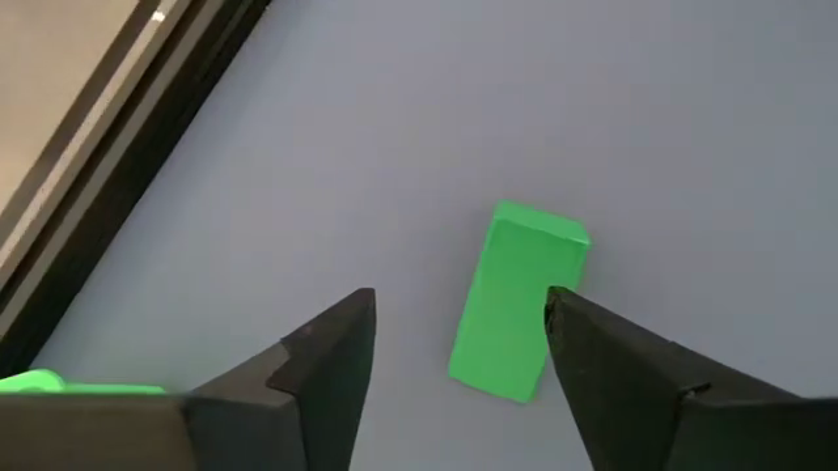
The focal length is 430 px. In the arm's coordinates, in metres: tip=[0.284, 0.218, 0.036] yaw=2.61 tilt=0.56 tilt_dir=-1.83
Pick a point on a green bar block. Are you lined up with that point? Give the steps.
Green bar block: pixel (517, 301)
Where the gripper would land: (467, 314)
Error right in the picture ≈ 0.015 m
Error up in the picture ≈ 0.003 m
Picture right, in the arm's axes = (cos(yaw), sin(yaw)) = (cos(2.61), sin(2.61)) = (-0.862, 0.507)
Picture up, in the arm's axes = (-sin(yaw), cos(yaw)) = (-0.507, -0.862)
Move = error right × picture right + error up × picture up = 0.015 × (-0.862, 0.507) + 0.003 × (-0.507, -0.862) = (-0.014, 0.005) m
Target = tip + move = (0.284, 0.218) + (-0.014, 0.005) = (0.270, 0.223) m
Length of the move = √((-0.014)² + 0.005²) = 0.015 m
Lined up (within 0.02 m)? 0.015 < 0.02, so yes
